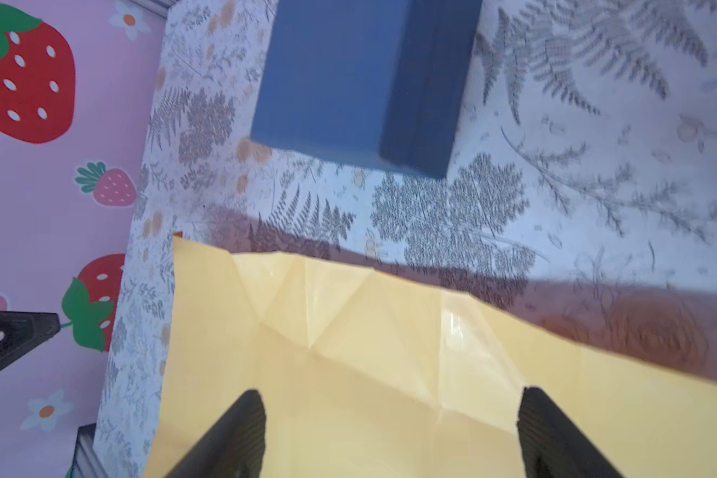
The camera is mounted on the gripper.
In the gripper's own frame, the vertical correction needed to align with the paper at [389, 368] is 12.4 cm down.
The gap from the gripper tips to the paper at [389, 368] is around 17.4 cm.
